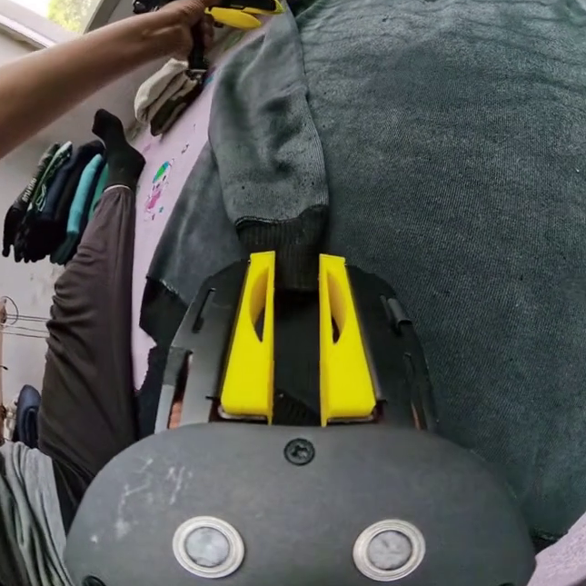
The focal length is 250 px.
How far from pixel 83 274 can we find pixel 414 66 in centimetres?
62.0

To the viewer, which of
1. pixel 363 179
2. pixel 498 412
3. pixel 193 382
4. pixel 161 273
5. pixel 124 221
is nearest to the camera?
pixel 193 382

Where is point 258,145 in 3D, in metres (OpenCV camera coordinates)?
(-0.039, -0.157, 0.244)

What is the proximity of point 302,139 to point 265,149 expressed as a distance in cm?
4.3

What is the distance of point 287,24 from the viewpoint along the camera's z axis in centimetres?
27.4

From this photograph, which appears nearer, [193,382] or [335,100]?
[193,382]

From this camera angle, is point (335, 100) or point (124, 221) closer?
point (335, 100)

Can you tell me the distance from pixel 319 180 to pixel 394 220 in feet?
0.24

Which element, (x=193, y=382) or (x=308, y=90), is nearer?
(x=193, y=382)

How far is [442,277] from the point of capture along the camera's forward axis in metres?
0.15

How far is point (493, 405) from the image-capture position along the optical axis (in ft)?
0.38

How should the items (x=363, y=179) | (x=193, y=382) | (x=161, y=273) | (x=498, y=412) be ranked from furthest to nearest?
(x=161, y=273)
(x=363, y=179)
(x=498, y=412)
(x=193, y=382)

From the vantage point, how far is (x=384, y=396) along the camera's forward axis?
65mm

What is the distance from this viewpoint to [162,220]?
0.45 metres

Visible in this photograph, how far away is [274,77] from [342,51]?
0.10 meters

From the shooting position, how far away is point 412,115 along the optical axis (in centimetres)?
17.0

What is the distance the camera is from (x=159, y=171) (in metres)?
0.53

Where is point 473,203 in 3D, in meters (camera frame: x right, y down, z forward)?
(0.121, -0.055, 0.138)

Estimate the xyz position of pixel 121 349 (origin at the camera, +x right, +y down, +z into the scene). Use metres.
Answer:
(-0.298, 0.107, 0.389)

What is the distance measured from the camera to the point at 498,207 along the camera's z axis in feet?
0.42

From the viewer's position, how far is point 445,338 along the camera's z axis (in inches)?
5.52

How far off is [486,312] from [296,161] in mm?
198

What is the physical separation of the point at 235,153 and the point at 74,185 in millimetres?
725
